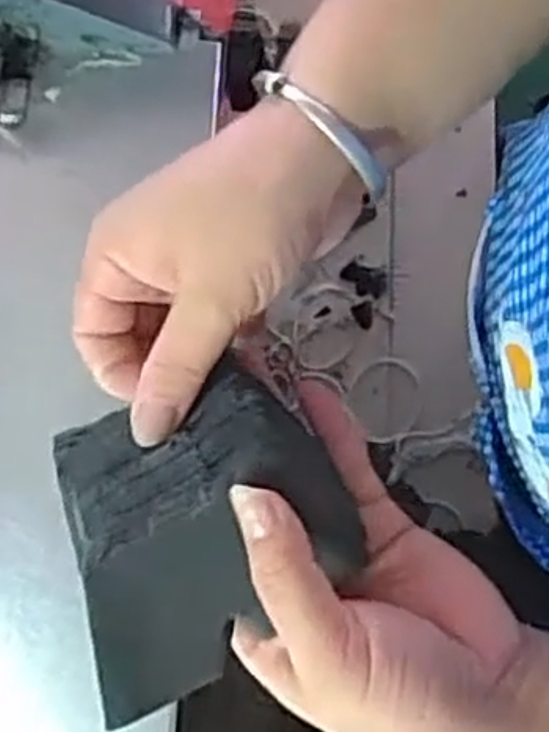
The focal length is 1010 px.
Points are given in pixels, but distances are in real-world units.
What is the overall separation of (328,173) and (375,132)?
24 mm

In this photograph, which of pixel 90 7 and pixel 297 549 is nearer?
pixel 297 549

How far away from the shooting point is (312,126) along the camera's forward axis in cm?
31.7

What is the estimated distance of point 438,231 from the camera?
615 millimetres

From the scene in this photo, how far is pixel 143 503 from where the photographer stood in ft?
1.059

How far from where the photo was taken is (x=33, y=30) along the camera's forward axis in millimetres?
435

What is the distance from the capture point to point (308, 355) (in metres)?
0.623

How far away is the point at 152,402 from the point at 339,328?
29.5cm

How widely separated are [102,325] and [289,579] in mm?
111

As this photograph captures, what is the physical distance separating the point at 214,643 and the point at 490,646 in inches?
3.46

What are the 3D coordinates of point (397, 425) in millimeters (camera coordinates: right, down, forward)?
(74, 36, 611)

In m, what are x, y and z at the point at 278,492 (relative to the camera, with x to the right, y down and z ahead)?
(0.002, 0.039, 0.318)

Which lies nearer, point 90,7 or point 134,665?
point 134,665

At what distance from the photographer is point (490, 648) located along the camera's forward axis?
1.084 feet

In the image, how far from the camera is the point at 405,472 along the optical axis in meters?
0.602

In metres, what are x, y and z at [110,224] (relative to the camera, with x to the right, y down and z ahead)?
(-0.053, -0.046, 0.333)

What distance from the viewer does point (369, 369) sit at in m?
0.615

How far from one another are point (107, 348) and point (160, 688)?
111 millimetres

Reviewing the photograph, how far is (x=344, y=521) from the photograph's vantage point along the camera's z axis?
0.347 m

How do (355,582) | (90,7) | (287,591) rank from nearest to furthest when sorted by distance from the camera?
(287,591)
(355,582)
(90,7)

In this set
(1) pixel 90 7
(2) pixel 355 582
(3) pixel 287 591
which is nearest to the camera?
(3) pixel 287 591
